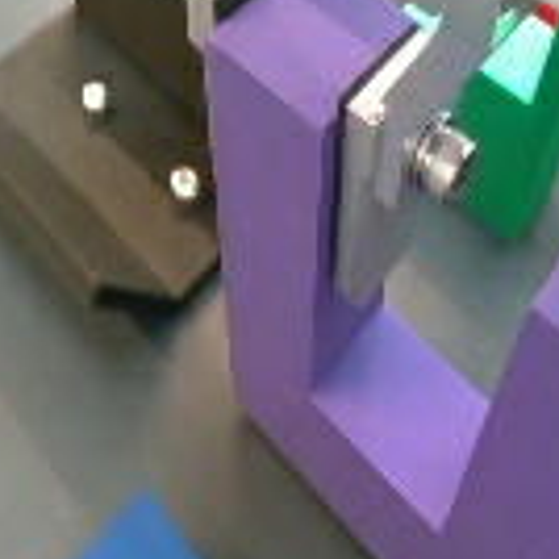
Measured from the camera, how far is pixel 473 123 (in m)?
0.225

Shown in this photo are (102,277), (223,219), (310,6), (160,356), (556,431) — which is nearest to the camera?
(556,431)

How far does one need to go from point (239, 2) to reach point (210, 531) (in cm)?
11.1

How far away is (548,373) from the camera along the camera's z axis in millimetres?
103

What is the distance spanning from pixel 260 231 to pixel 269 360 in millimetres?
38

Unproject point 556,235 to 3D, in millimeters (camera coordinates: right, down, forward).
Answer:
(102, -12, 241)

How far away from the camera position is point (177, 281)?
21.9 centimetres

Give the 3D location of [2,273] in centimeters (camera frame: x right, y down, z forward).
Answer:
(-9.7, -0.2, 22.7)

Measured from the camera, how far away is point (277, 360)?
6.85 inches

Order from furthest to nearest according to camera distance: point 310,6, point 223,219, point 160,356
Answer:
point 160,356
point 223,219
point 310,6

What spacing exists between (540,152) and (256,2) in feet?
0.391

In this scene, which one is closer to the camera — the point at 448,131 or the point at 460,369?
the point at 448,131

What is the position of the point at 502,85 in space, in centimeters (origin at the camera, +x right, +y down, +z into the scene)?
(7.1, -4.6, 21.1)

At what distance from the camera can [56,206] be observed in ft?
0.675

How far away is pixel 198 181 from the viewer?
0.781ft

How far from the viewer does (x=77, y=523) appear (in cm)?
18.6

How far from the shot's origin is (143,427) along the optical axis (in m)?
0.201

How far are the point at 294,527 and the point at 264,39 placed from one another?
10.8 centimetres

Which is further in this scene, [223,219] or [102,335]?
[102,335]

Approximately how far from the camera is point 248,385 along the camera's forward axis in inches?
7.64

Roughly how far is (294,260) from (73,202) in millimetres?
107

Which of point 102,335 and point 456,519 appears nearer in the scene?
point 456,519

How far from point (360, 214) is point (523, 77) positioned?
4.38 inches
